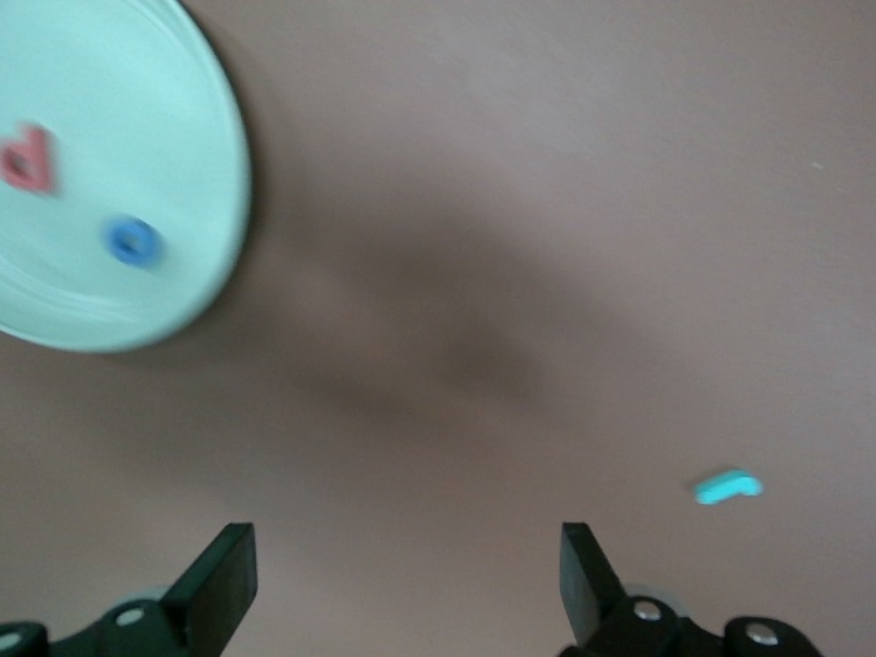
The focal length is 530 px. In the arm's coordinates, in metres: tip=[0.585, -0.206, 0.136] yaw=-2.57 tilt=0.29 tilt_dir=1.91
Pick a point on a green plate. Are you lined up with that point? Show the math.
Green plate: pixel (123, 81)
Where the gripper would land: (439, 353)
Offset right in the image ≈ -0.150 m
Offset up in the image ≈ 0.143 m
Image right, in the arm's axes = (cos(yaw), sin(yaw)) = (cos(-2.57), sin(-2.57)) = (-0.841, -0.541)
Image up, in the arm's axes = (-sin(yaw), cos(yaw)) = (0.541, -0.841)
Move = offset right × image right + offset up × image up = -0.150 × (-0.841, -0.541) + 0.143 × (0.541, -0.841) = (0.204, -0.039) m
New position = tip + move = (0.585, -0.206) + (0.204, -0.039) = (0.789, -0.245) m
Distance to move = √(0.204² + (-0.039)²) = 0.208 m
Lined up (within 0.02 m)? 0.208 ≥ 0.02, so no
